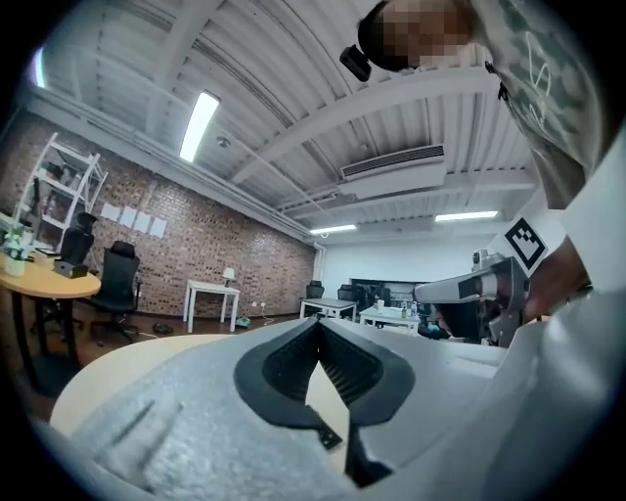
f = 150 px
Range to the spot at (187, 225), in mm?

2130 mm.

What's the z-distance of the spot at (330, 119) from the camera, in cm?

124.4 cm.

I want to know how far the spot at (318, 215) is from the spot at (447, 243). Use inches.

136.9 in.

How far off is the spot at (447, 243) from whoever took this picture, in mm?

2953 mm.

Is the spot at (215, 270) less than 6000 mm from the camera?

Yes.

